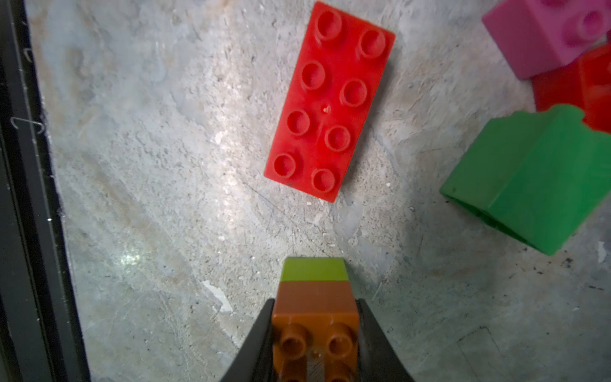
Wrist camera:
Input: Where would you grab the pink brick at pixel (542, 32), its right or left side, to pull it in toward the middle of the image?
Output: left
Input: To get the lime square brick at pixel (302, 268) sliding away from the pink brick at pixel (542, 32), which side of it do I hit, right or left, camera view?
Output: right
